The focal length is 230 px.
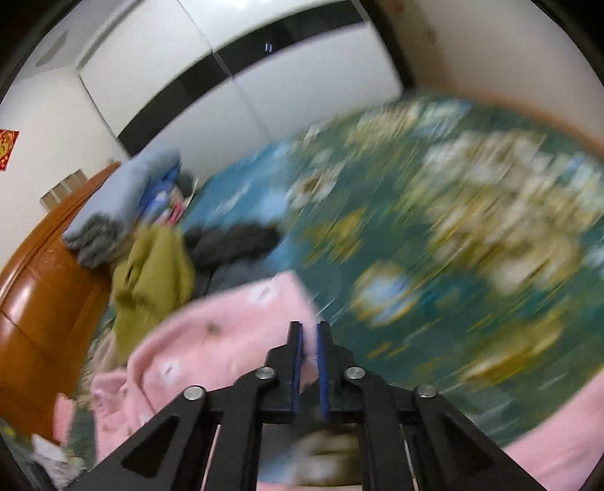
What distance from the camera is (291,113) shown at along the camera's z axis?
1.391 m

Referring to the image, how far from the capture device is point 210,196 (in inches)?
42.74

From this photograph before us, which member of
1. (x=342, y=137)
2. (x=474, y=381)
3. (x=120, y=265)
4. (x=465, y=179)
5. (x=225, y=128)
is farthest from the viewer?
(x=225, y=128)

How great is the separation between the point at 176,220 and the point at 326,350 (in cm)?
125.7

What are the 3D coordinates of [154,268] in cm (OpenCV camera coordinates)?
(-22.6, 0.5, 29.2)

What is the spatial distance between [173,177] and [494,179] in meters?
1.438

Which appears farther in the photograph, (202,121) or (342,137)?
(202,121)

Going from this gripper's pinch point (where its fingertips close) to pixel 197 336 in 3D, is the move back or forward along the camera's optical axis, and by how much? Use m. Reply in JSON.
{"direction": "forward", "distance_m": 0.027}

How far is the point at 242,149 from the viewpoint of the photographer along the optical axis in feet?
5.090

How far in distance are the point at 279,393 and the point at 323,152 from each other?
806 mm

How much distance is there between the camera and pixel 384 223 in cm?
35.2

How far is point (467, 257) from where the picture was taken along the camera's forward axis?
23.6 cm

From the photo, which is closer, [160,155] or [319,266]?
[319,266]

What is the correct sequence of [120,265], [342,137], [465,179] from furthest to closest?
[342,137], [120,265], [465,179]

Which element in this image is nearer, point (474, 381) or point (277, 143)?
point (474, 381)

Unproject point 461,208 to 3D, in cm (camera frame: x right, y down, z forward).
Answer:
(24.0, -8.8, 29.1)

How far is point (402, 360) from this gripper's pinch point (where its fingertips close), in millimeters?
131

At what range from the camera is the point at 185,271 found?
326 mm

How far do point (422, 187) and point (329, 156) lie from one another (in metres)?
0.406

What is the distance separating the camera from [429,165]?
40.9cm

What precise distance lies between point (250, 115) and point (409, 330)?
1710 mm

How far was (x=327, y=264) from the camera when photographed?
35.0cm

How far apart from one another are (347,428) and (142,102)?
2211 millimetres

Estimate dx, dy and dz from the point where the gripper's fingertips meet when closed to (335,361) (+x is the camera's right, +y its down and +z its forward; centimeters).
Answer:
(1.1, 0.3, -4.0)

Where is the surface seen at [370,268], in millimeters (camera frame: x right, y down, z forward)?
(88, 5, 304)

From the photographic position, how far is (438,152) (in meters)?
0.429

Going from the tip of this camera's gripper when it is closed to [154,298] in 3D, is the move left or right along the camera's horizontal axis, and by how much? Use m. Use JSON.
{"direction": "left", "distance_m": 0.204}
